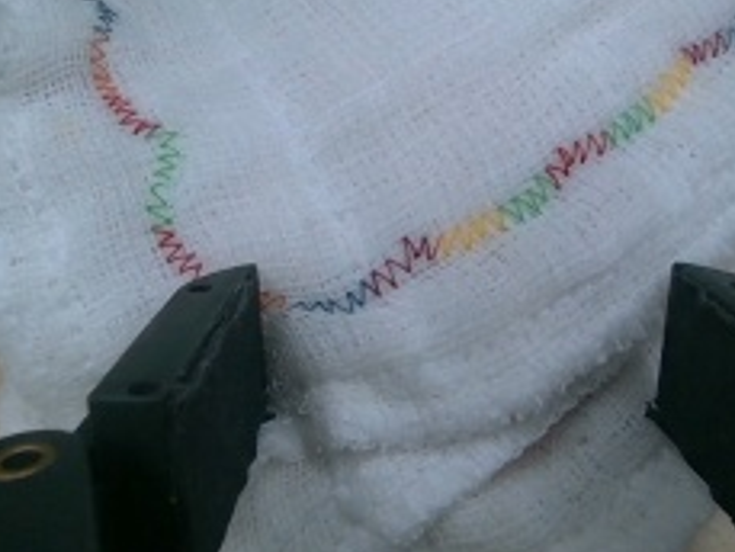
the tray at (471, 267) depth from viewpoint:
Not in frame.
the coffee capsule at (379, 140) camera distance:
Not in this picture.
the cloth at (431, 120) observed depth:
9 centimetres.
